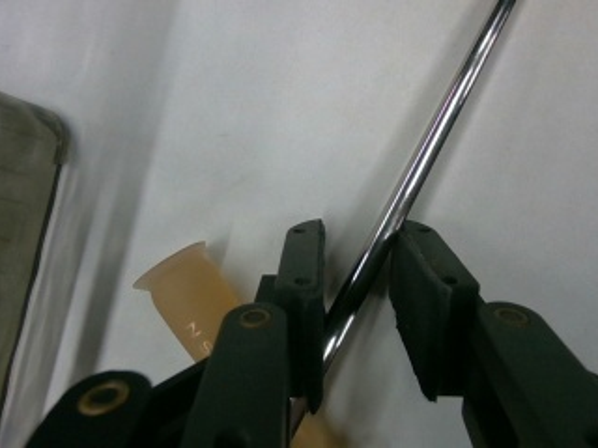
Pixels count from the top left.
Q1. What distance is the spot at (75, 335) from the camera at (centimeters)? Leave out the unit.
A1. 12.4

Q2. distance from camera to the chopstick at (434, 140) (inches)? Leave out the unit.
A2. 4.2

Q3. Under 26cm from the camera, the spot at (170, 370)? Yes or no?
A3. Yes.

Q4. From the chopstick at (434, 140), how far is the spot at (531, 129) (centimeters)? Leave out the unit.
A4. 2.5

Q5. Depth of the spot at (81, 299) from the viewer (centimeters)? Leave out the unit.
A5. 12.4

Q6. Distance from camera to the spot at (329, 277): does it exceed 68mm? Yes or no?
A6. Yes.

